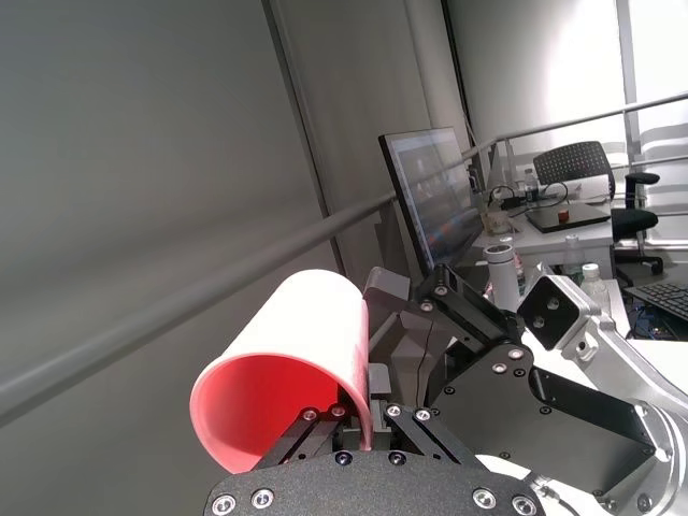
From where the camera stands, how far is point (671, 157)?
8.759 feet

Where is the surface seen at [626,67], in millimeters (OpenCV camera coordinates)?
(1822, -1213, 2660)

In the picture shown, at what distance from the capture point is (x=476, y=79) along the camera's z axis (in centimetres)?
314.4

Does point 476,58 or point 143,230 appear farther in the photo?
point 476,58

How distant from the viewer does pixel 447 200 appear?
1.210 meters

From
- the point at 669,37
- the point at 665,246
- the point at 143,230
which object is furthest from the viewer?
the point at 665,246

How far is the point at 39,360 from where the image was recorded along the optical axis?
0.453 meters

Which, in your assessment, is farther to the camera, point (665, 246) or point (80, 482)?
point (665, 246)

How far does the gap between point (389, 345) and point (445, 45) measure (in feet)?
8.249

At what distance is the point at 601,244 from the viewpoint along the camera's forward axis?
1254 mm

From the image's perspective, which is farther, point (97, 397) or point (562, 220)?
point (562, 220)

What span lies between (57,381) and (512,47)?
3348 millimetres

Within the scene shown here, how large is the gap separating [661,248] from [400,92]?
2.128 m

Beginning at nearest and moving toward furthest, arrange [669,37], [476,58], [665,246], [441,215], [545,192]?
1. [441,215]
2. [545,192]
3. [669,37]
4. [665,246]
5. [476,58]

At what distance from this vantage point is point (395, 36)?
81.10 inches

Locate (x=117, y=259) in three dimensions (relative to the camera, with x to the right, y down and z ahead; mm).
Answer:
(-396, 4, 744)

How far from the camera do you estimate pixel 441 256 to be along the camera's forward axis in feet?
3.400

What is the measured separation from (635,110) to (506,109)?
0.804 m

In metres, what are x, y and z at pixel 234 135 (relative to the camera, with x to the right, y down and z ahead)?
(-0.260, -0.299, 1.037)

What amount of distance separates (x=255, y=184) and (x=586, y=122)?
269.0 centimetres

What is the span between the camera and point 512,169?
10.362 ft

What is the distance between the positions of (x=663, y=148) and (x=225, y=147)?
9.586ft

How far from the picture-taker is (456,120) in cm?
298.6
